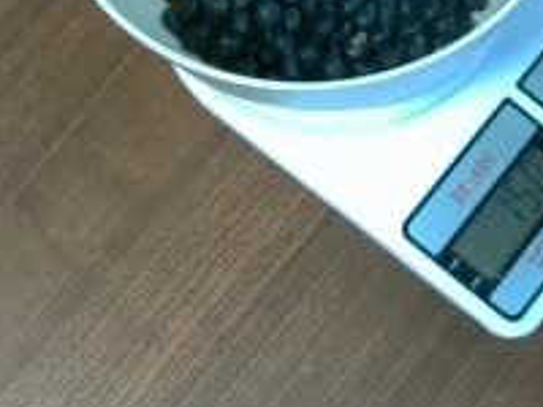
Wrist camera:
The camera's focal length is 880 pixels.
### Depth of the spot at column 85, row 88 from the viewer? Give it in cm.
About 38.1 centimeters.

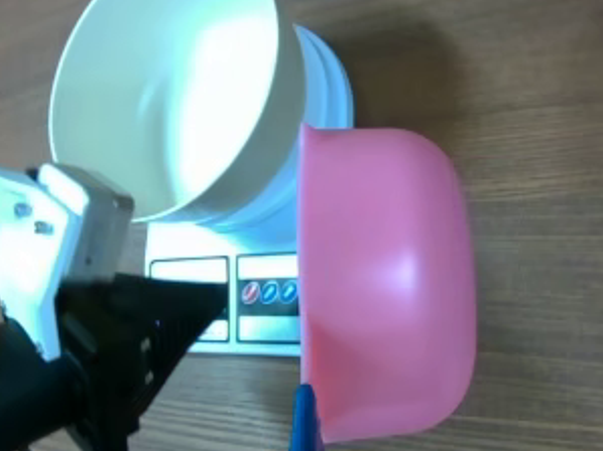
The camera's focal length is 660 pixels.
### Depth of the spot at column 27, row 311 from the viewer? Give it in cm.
About 27.1 centimeters.

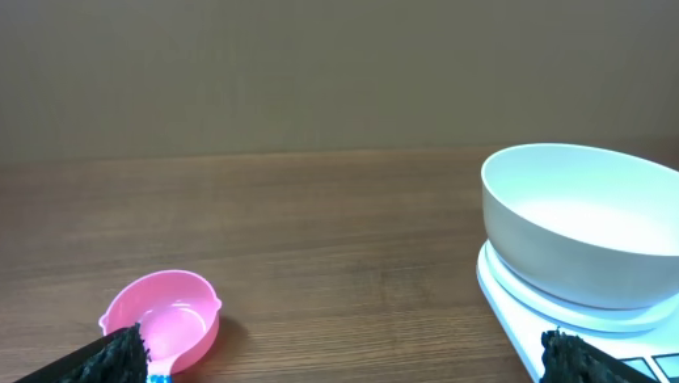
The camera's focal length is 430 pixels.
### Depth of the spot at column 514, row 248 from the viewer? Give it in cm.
About 28.9 centimeters.

